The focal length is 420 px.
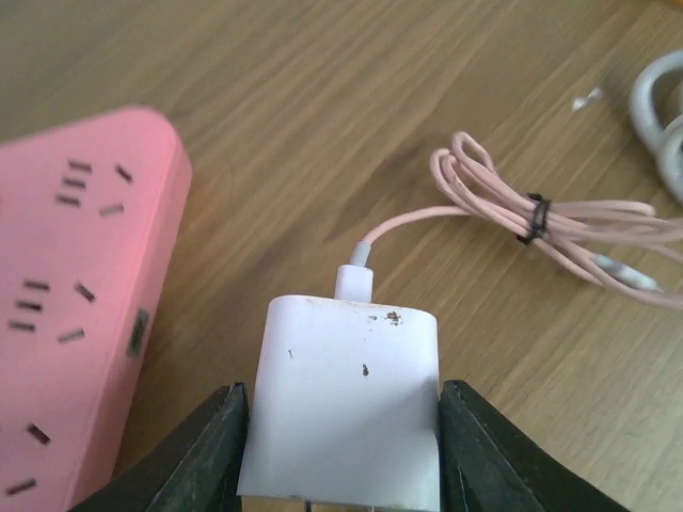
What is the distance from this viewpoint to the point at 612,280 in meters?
0.148

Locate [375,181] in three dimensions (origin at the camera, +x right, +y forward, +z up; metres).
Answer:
(0.015, 0.174, 0.033)

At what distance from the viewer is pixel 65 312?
127 millimetres

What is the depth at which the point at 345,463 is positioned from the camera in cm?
8.1

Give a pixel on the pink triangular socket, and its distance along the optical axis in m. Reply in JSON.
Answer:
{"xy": [75, 320], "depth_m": 0.127}

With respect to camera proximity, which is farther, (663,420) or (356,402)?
(663,420)

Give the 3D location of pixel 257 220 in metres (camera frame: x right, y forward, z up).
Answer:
(-0.033, 0.170, 0.016)

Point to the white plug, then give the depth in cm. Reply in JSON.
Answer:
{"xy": [347, 405], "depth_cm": 8.6}

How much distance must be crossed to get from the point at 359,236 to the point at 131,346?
0.090m

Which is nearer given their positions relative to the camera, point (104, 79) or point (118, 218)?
point (118, 218)

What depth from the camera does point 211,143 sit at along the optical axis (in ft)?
0.593

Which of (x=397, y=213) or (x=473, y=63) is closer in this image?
(x=397, y=213)

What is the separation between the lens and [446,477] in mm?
87

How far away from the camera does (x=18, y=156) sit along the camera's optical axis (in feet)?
0.456

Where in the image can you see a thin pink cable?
[555,224]

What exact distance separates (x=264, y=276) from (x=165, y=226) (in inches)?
1.57

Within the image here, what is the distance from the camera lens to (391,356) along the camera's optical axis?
0.303 feet

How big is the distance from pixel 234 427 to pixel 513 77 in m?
0.186

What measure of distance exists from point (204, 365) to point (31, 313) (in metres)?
0.057

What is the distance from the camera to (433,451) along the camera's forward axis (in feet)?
0.275
